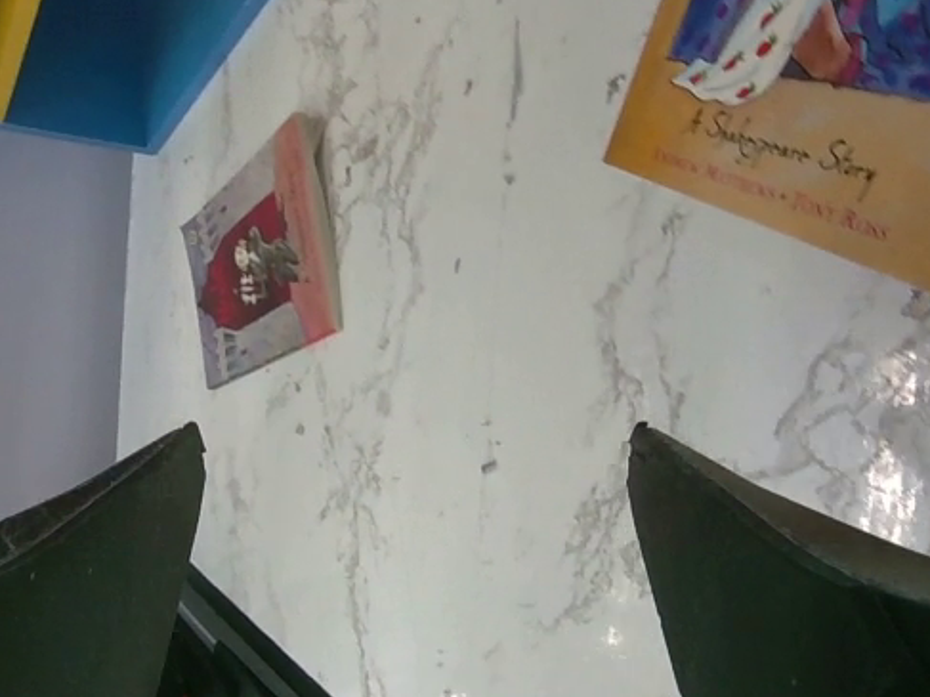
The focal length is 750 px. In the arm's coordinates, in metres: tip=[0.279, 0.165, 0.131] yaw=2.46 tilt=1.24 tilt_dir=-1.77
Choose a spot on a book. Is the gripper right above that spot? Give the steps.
Book: at (833, 88)
Where the gripper would land: (744, 443)
Error right in the picture ≈ 0.042 m
Error up in the picture ≈ 0.088 m
Picture right, in the arm's axes = (cos(yaw), sin(yaw)) = (cos(2.46), sin(2.46)) = (-0.777, 0.630)
Picture up, in the arm's axes = (-sin(yaw), cos(yaw)) = (-0.630, -0.777)
Move = error right * picture right + error up * picture up = 0.042 * (-0.777, 0.630) + 0.088 * (-0.630, -0.777) = (-0.088, -0.042) m
Target = tip + move = (0.279, 0.165) + (-0.088, -0.042) = (0.191, 0.123) m
Distance to move = sqrt((-0.088)^2 + (-0.042)^2) = 0.098 m
Lined up (within 0.02 m)? 0.098 >= 0.02, so no
